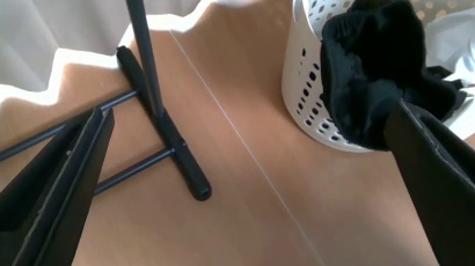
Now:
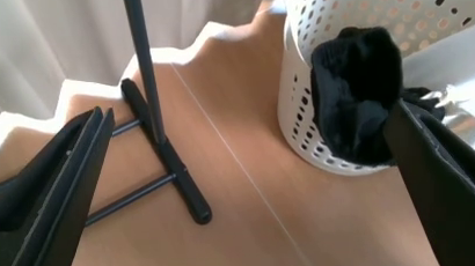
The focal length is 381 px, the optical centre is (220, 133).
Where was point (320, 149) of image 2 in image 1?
[325, 126]
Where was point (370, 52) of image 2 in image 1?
[388, 26]
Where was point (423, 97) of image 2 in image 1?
[445, 79]
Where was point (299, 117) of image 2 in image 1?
[305, 92]
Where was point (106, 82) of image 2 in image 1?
[100, 51]
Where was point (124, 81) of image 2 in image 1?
[120, 49]
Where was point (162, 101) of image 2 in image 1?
[161, 71]
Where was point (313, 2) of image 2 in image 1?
out of view
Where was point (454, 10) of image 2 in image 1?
out of view
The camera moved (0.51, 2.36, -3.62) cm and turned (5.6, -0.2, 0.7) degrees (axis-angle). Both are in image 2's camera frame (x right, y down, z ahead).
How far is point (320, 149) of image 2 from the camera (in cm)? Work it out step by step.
Match in image 1: (325, 126)
Lens distortion: small
Corrected for the turn = (325, 126) rotated by (-5.6, 0.2, -0.7) degrees = (327, 162)
Disparity in y = 162 − 149 = 13 px
Pixels from centre = 162 − 133 = 29 px
Depth = (focal length × move down − pixels from centre × move ahead) / disparity = (381 × 2.36 − 29 × (-3.62)) / 13 = (899.16 − (-104.98)) / 13 = 1004.14 / 13 = 77.2 cm
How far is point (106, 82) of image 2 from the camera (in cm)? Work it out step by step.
Match in image 1: (100, 51)
Lens distortion: small
Corrected for the turn = (100, 51) rotated by (-5.6, 0.2, -0.7) degrees = (103, 91)
Disparity in y = 91 − 82 = 9 px, too small to triangulate
Estimated depth ≈ 92.7 cm
